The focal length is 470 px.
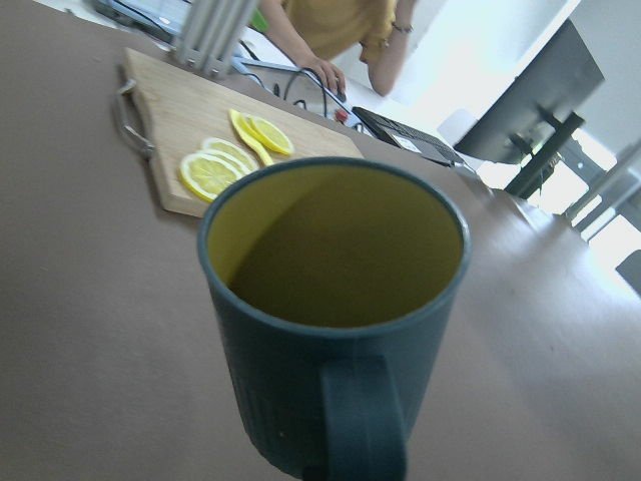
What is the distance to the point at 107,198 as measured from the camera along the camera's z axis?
33.2 cm

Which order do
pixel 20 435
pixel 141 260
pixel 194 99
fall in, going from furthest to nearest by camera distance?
pixel 194 99 → pixel 141 260 → pixel 20 435

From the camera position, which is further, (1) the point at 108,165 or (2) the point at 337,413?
(1) the point at 108,165

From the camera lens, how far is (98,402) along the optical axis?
0.24 meters

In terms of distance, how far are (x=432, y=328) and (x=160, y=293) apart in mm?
242

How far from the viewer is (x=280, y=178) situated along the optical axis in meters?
0.15

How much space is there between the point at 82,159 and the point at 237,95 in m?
0.27

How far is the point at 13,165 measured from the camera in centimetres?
29.4

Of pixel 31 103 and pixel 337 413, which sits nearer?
pixel 337 413

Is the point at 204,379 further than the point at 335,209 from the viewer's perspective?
Yes

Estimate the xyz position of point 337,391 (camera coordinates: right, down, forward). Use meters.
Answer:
(0.003, 0.031, 0.096)

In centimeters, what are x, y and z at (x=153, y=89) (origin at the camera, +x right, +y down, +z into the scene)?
(-16.5, -15.2, 46.1)

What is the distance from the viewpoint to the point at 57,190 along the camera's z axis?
0.31 meters

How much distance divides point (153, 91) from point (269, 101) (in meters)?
0.23

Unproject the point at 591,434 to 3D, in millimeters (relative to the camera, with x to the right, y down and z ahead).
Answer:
(310, 219, 531)

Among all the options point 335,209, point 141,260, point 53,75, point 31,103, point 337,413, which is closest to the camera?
point 337,413

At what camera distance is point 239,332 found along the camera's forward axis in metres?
0.11

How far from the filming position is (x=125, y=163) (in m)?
0.37

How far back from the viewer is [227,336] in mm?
117

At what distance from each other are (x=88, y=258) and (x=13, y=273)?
0.04 m

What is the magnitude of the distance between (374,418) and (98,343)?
215 mm

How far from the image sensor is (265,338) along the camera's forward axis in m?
0.10

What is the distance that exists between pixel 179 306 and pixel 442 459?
228 mm
